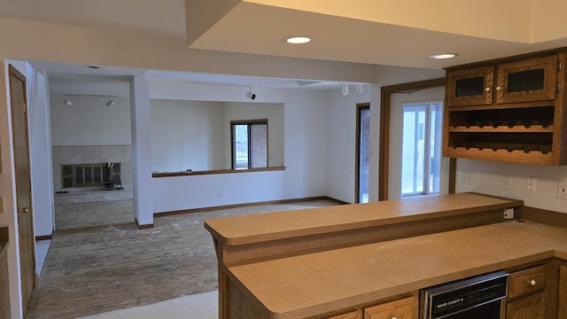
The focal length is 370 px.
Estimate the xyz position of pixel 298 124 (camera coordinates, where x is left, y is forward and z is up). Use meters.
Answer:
(-0.30, 7.65, 0.72)

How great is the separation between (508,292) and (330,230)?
1030mm

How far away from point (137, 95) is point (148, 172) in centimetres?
118

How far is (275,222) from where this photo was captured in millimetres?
2156

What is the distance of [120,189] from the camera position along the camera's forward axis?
27.7 ft

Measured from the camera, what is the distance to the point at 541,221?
274cm

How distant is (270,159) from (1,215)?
5.78 m

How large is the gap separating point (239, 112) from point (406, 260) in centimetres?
792

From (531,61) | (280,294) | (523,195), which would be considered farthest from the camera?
(523,195)

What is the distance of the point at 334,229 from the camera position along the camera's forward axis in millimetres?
2117

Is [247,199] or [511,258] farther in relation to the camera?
[247,199]

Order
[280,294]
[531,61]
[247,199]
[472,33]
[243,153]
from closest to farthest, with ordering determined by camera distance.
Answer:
[280,294] → [472,33] → [531,61] → [247,199] → [243,153]

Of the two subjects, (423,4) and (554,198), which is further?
(554,198)

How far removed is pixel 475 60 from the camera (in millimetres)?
2666

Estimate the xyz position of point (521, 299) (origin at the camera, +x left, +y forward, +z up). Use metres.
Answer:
(-1.35, 2.10, -0.80)

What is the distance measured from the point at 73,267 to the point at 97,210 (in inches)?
129

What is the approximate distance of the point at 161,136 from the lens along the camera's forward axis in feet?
31.5

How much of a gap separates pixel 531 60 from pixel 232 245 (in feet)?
7.30

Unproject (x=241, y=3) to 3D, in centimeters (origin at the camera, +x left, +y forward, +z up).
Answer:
(16, 138, 58)

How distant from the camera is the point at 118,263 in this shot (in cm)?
433

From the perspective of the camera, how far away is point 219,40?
196 centimetres

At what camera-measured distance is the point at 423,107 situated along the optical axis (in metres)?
4.25

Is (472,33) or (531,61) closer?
(472,33)
